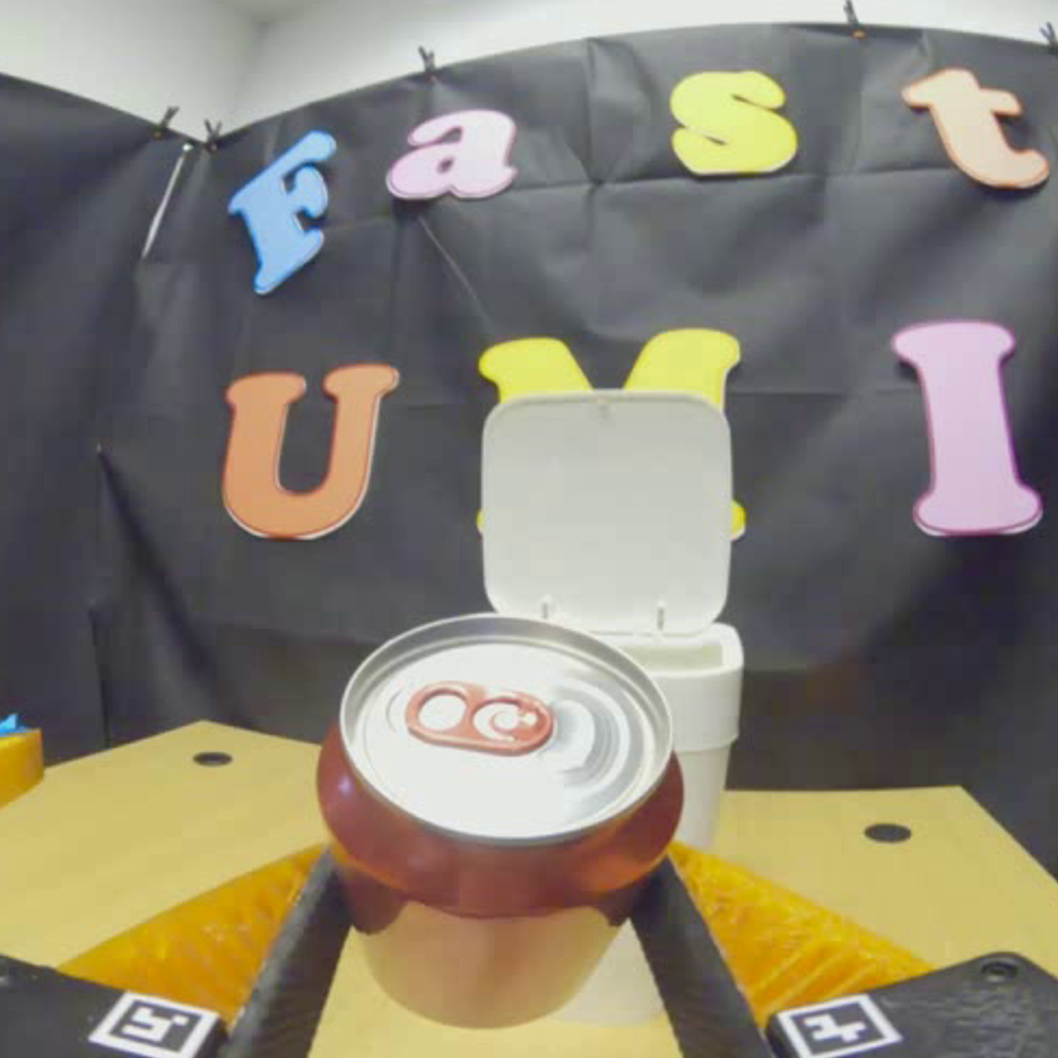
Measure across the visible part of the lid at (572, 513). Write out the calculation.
Physical size ≈ 18.9 cm
Edge pixels: (484, 513), (731, 513)
Size in the image = 731 − 484 = 247 px
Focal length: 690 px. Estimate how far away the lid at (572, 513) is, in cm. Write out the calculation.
Distance from the camera = focal length × physical size ÷ size in the image = 690 × 18.9 ÷ 247 = 52.8 cm
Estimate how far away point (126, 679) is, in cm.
107.8
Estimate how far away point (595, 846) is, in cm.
9.5
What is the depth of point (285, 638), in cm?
101.7
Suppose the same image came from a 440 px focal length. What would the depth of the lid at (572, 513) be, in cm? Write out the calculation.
Distance from the camera = focal length × physical size ÷ size in the image = 440 × 18.9 ÷ 247 = 33.7 cm
